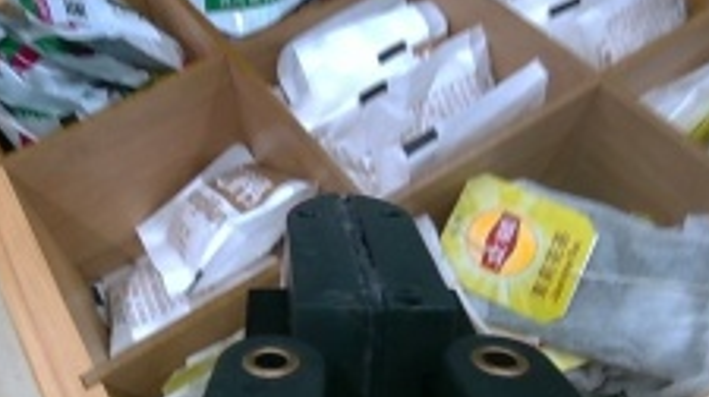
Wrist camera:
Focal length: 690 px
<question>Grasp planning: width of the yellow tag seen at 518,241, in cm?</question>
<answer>3 centimetres.</answer>
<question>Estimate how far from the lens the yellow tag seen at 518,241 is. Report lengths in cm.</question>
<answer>16 centimetres.</answer>
